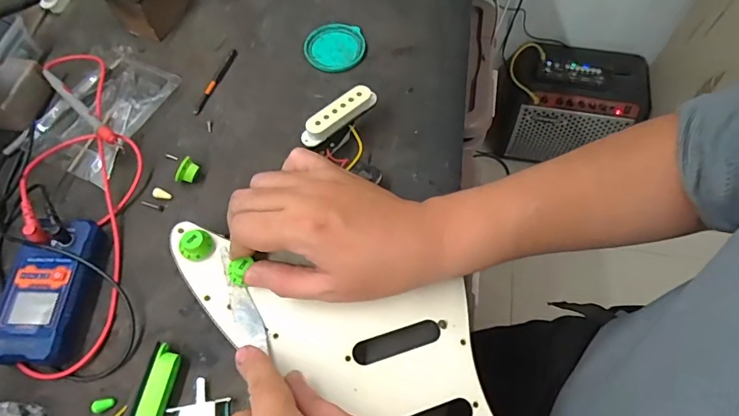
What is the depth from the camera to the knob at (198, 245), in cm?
35.0
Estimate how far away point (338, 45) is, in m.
0.488
